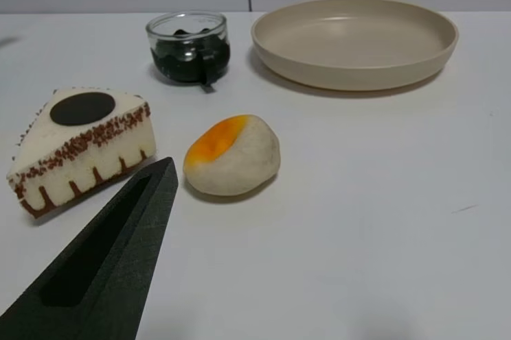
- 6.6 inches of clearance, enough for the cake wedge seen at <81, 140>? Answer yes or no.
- yes
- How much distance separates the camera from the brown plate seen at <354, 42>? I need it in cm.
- about 51.4 centimetres
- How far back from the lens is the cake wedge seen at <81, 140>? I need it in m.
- about 0.274 metres
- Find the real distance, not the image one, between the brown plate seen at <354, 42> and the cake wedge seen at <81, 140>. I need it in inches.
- about 13.4 inches
